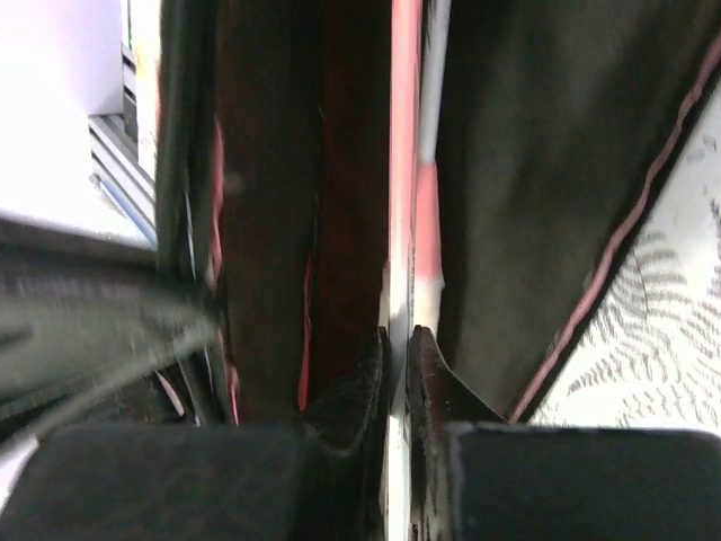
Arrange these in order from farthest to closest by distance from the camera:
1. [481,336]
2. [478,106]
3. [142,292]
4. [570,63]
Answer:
[481,336] → [478,106] → [570,63] → [142,292]

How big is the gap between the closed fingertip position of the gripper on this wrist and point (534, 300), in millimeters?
81

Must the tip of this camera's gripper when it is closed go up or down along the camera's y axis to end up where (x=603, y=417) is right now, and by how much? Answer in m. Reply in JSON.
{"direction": "down", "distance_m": 0.043}

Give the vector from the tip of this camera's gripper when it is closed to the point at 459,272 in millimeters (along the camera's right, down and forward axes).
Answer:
(32, -19, 70)

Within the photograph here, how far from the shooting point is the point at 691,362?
166 mm

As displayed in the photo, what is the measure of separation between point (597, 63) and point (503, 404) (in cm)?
15.3

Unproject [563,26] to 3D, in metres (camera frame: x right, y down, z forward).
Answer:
(0.068, -0.082, 0.158)

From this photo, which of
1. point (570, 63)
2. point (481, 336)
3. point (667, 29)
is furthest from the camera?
point (481, 336)

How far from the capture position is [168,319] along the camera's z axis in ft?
0.358

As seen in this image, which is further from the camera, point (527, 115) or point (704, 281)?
point (527, 115)

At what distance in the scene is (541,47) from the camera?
6.49 inches

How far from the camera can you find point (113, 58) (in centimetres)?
51.0

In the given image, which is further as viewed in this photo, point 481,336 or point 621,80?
point 481,336

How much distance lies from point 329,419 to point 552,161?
14.0 cm

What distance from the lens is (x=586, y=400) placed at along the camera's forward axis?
20.3 centimetres

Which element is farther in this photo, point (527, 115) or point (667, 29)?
point (527, 115)

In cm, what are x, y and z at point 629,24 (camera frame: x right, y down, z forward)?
(8.4, -7.7, 14.5)

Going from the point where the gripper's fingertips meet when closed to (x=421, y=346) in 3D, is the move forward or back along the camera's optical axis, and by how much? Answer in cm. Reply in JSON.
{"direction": "back", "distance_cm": 3.0}

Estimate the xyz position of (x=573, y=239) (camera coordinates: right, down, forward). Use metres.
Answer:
(0.082, -0.012, 0.181)

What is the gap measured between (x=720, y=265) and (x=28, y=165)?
1.979 ft

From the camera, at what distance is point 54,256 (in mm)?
102

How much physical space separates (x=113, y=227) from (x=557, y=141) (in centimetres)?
54.5

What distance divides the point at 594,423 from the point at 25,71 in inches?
21.59

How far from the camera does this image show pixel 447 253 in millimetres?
219

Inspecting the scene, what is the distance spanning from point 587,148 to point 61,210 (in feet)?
1.948

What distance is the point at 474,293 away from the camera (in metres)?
0.218

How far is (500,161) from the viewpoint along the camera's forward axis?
0.190 meters
